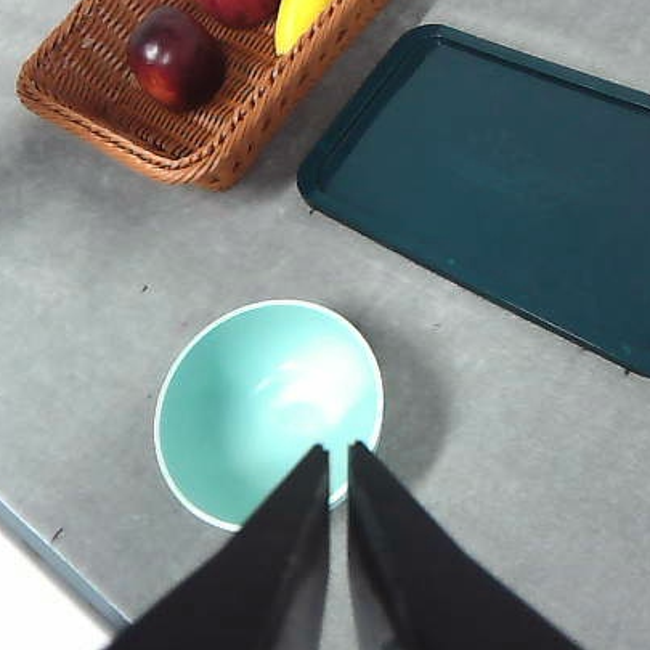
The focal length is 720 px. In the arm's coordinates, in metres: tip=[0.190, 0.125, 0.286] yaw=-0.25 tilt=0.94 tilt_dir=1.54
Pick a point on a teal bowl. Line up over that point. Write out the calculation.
Teal bowl: at (278, 379)
Spot straight below the gripper: (490, 634)
Error right in the picture ≈ -0.105 m
Error up in the picture ≈ 0.132 m
Picture right, in the arm's axes = (cos(yaw), sin(yaw)) = (cos(-0.25), sin(-0.25)) = (0.969, -0.247)
Picture up, in the arm's axes = (-sin(yaw), cos(yaw)) = (0.247, 0.969)
Move = error right × picture right + error up × picture up = -0.105 × (0.969, -0.247) + 0.132 × (0.247, 0.969) = (-0.069, 0.154) m
Target = tip + move = (0.190, 0.125) + (-0.069, 0.154) = (0.121, 0.279) m
Distance to move = √((-0.069)² + 0.154²) = 0.169 m
Lined up before the move (within 0.02 m)? 0.169 ≥ 0.02, so no
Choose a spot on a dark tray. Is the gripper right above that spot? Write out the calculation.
Dark tray: at (609, 211)
Spot straight below the gripper: (490, 634)
Error right in the picture ≈ 0.092 m
Error up in the picture ≈ 0.219 m
Picture right, in the arm's axes = (cos(yaw), sin(yaw)) = (cos(-0.25), sin(-0.25)) = (0.969, -0.247)
Picture up, in the arm's axes = (-sin(yaw), cos(yaw)) = (0.247, 0.969)
Move = error right × picture right + error up × picture up = 0.092 × (0.969, -0.247) + 0.219 × (0.247, 0.969) = (0.143, 0.189) m
Target = tip + move = (0.190, 0.125) + (0.143, 0.189) = (0.333, 0.314) m
Distance to move = √(0.143² + 0.189²) = 0.237 m
Lined up (within 0.02 m)? 0.237 ≥ 0.02, so no
